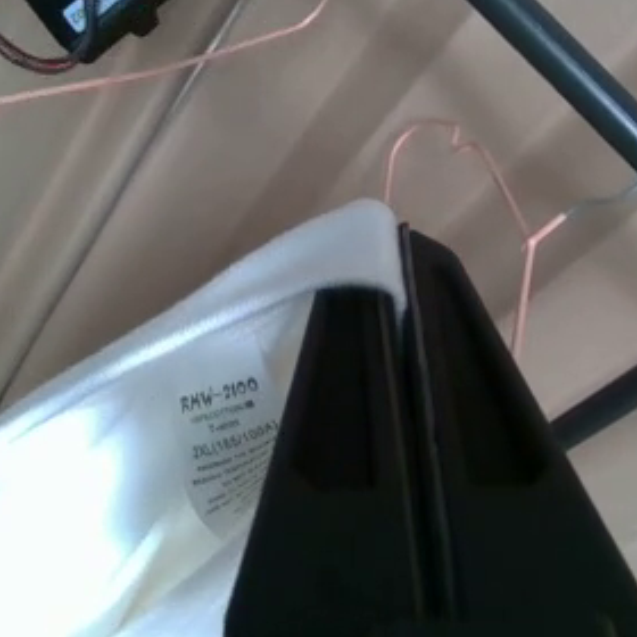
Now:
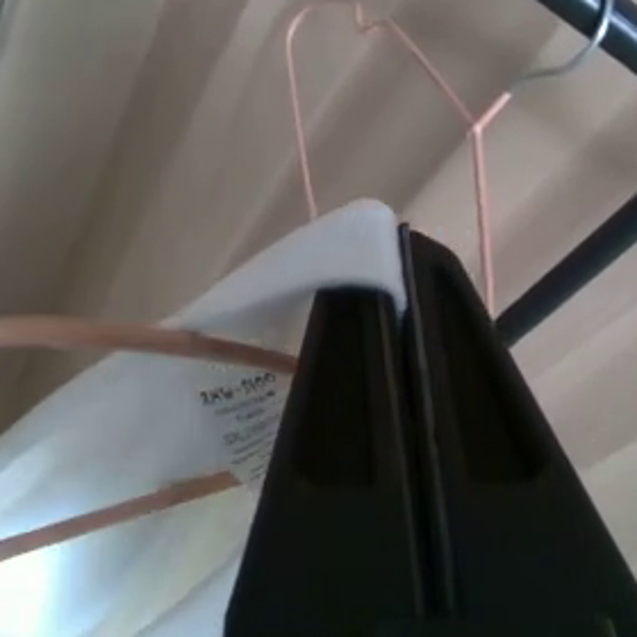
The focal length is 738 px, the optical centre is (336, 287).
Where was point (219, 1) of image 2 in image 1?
[354, 122]
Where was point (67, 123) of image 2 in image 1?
[199, 201]
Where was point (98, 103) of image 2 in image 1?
[231, 189]
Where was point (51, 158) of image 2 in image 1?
[178, 228]
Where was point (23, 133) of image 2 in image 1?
[162, 201]
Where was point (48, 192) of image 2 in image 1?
[167, 258]
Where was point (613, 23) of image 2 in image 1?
out of view
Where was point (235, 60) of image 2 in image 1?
[355, 175]
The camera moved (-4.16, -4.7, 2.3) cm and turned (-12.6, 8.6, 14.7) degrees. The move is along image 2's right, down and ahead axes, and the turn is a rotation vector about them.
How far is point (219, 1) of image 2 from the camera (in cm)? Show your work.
Same point in image 1: (354, 122)
Lens distortion: small
Corrected for the turn = (354, 122) rotated by (12.6, -8.6, -14.7) degrees = (172, -46)
Parallax in x = 172 − 219 = -47 px
Pixels from centre = 172 − 336 = -164 px
Depth = (focal length × move right − pixels from centre × move ahead) / parallax = (738 × (-4.16) − (-164) × 2.3) / (-47) = (-3070.08 − (-377.2)) / (-47) = -2692.88 / (-47) = 57.3 cm
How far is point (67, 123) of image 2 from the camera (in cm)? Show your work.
Same point in image 1: (199, 201)
Lens distortion: small
Corrected for the turn = (199, 201) rotated by (12.6, -8.6, -14.7) degrees = (30, 80)
Parallax in y = 80 − 123 = -43 px
Pixels from centre = 80 − 287 = -207 px
Depth = (focal length × move down − pixels from centre × move ahead) / parallax = (738 × (-4.7) − (-207) × 2.3) / (-43) = (-3468.6 − (-476.1)) / (-43) = -2992.5 / (-43) = 69.6 cm
